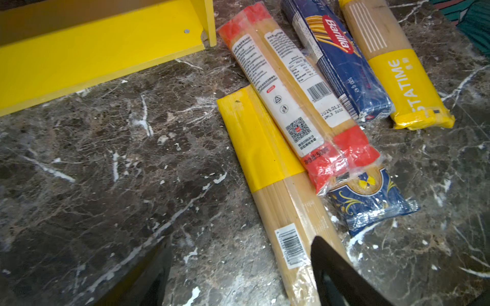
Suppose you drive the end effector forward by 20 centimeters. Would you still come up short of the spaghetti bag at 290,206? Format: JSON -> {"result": false}
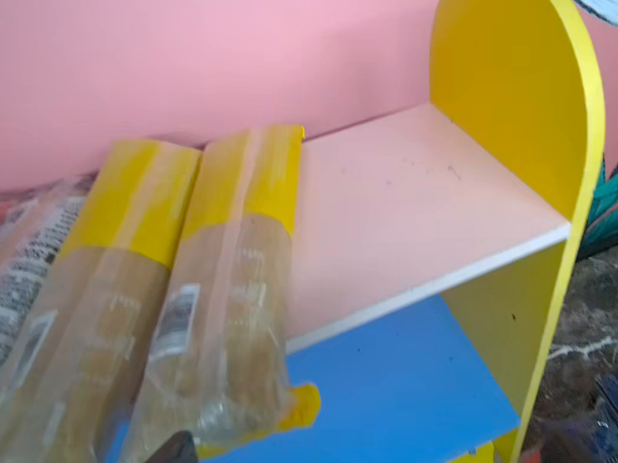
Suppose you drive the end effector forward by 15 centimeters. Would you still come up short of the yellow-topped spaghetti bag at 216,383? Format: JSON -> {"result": false}
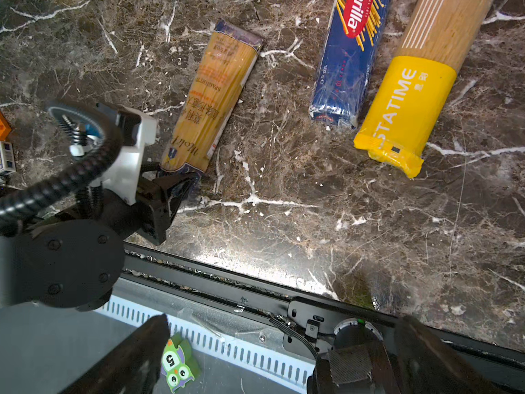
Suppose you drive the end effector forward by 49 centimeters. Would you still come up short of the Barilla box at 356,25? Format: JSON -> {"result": false}
